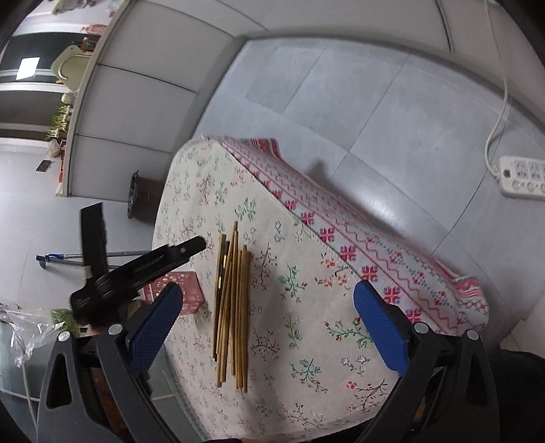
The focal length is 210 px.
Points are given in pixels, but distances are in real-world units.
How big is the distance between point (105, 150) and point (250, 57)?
3.145ft

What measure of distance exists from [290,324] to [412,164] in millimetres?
391

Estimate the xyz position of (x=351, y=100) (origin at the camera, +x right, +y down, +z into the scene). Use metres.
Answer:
(0.212, -0.325, 0.475)

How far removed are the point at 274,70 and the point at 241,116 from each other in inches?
9.91

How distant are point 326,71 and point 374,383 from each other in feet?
2.44

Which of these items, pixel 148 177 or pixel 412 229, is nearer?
pixel 412 229

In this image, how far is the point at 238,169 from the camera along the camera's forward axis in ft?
1.05

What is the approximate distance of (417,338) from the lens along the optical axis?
0.06 m

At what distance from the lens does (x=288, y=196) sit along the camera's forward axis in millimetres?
252

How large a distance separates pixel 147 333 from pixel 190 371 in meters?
0.50

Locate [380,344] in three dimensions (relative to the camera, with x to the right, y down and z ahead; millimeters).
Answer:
(52, 58, 79)

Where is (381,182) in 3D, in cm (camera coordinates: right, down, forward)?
(24.0, -8.6, 41.8)

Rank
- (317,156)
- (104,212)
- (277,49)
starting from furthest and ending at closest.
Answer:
(104,212), (277,49), (317,156)

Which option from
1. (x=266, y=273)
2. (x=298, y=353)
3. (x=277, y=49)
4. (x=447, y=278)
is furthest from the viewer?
(x=277, y=49)

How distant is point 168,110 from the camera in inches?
39.01

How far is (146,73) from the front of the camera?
2.527ft

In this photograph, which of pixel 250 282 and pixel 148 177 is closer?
pixel 250 282

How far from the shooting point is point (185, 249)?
8.54 inches

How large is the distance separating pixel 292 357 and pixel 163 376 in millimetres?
587

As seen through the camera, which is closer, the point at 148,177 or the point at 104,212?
the point at 104,212

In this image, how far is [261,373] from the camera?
247 millimetres

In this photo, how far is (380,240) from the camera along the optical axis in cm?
19.1

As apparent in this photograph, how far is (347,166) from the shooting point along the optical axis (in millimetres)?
482
